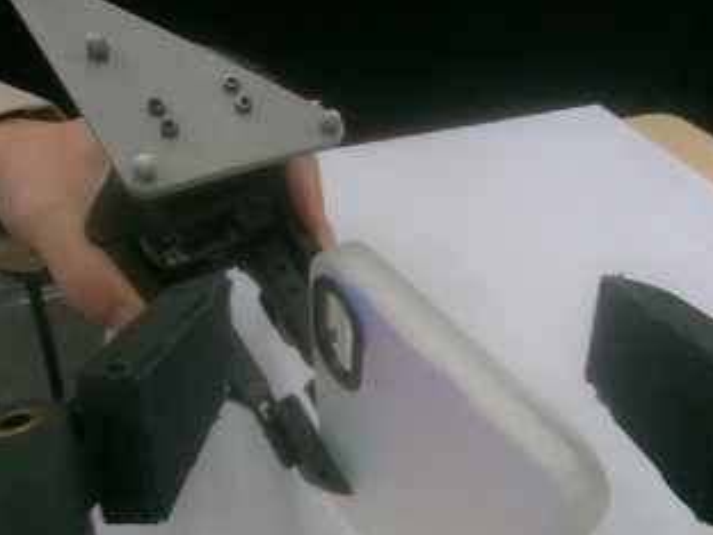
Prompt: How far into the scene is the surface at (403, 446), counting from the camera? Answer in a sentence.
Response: From the lens, the surface at (403, 446) is about 110 mm away.

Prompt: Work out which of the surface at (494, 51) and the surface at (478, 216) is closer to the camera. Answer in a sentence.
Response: Comparing the surface at (494, 51) and the surface at (478, 216), the smaller distance from the camera belongs to the surface at (478, 216).

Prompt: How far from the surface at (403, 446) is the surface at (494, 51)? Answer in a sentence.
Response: The distance separating the surface at (494, 51) and the surface at (403, 446) is roughly 1177 mm.

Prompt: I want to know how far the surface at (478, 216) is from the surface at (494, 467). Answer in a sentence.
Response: The vector from the surface at (478, 216) to the surface at (494, 467) has a length of 342 mm.

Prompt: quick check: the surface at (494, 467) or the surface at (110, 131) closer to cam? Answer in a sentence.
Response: From the camera's viewpoint, the closer of the surface at (494, 467) and the surface at (110, 131) is the surface at (494, 467).

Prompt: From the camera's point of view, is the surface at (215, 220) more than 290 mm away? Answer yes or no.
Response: No

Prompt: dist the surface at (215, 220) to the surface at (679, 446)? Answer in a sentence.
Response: The distance separating the surface at (215, 220) and the surface at (679, 446) is roughly 148 mm.

